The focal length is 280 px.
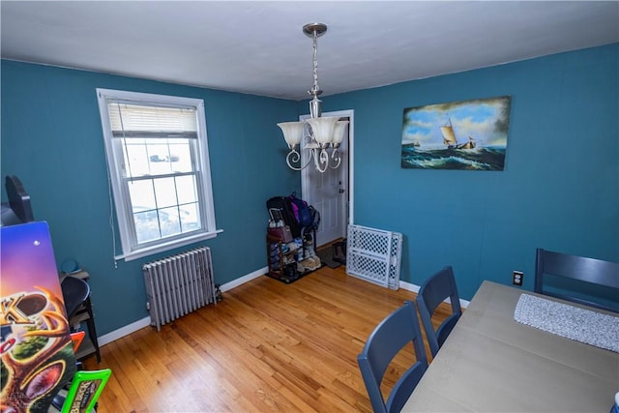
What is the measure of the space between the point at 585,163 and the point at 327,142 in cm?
209

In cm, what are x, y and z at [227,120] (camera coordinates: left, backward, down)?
(91, -314, -96)

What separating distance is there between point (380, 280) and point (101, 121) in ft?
10.5

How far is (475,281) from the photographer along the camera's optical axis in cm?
278

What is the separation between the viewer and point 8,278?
0.75 meters

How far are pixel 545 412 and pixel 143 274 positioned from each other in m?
2.90

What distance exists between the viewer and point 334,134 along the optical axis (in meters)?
1.47

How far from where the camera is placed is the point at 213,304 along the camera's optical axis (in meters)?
3.08

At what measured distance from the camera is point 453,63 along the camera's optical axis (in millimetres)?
2297

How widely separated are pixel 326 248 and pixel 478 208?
2502 mm

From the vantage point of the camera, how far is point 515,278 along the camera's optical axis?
2.52 meters

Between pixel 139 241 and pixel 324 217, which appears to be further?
pixel 324 217

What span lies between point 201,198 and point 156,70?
1.30m

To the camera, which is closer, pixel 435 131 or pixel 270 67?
pixel 270 67

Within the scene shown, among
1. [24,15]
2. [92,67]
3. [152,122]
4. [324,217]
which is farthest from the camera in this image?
[324,217]

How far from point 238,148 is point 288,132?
1.73m

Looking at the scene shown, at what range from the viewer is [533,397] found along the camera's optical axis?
39.6 inches

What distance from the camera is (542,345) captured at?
4.10ft

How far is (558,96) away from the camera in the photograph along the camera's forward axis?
7.08 feet

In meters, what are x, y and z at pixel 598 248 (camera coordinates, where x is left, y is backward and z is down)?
(-2.19, -2.13, 0.32)

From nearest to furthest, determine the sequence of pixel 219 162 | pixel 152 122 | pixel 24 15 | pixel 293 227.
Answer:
pixel 24 15, pixel 152 122, pixel 219 162, pixel 293 227

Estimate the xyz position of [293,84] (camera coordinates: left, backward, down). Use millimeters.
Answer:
(163, -2871, -1245)

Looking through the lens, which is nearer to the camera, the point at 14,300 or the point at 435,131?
the point at 14,300
